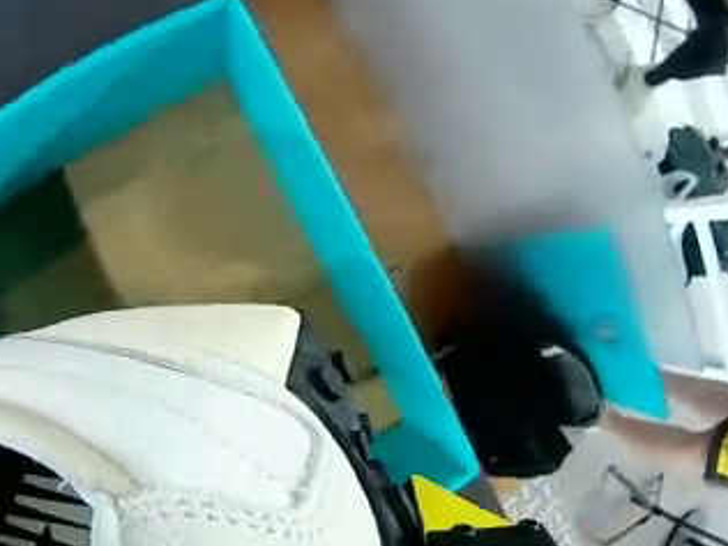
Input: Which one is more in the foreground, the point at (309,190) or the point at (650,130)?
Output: point at (309,190)
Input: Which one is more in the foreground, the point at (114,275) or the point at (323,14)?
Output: point at (114,275)
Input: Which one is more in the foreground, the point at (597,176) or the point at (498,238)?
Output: point at (597,176)
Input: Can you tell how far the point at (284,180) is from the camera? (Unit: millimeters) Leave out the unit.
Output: 401
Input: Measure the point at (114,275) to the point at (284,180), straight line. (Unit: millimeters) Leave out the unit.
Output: 166
